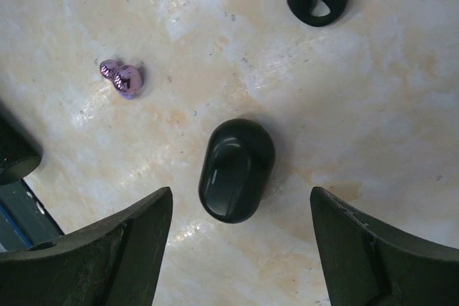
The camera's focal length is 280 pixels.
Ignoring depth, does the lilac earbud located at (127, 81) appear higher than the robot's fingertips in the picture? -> yes
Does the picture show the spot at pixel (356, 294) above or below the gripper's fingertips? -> below
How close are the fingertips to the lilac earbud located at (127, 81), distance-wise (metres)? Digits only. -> 0.101
